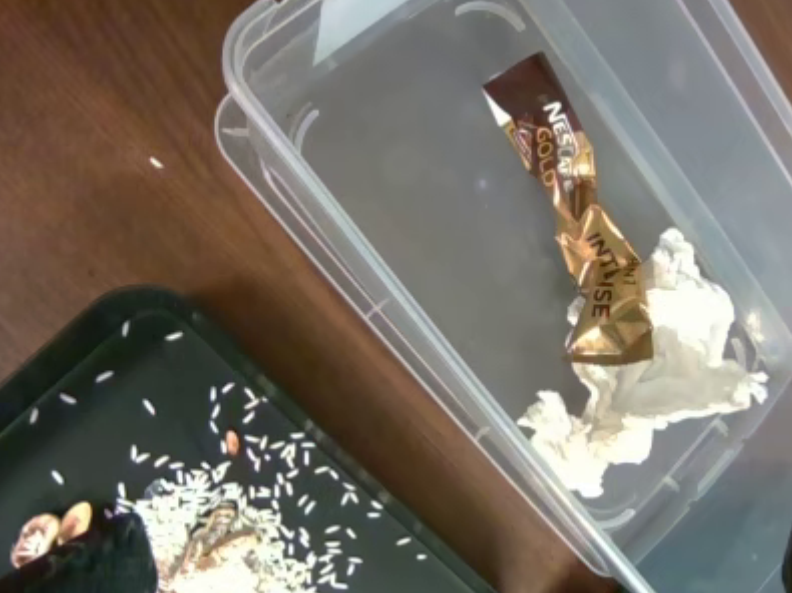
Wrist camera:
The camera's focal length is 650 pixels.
> How far is it from the fingertips to the gold-brown wrapper at (x=608, y=341) (inches)?
9.1 inches away.
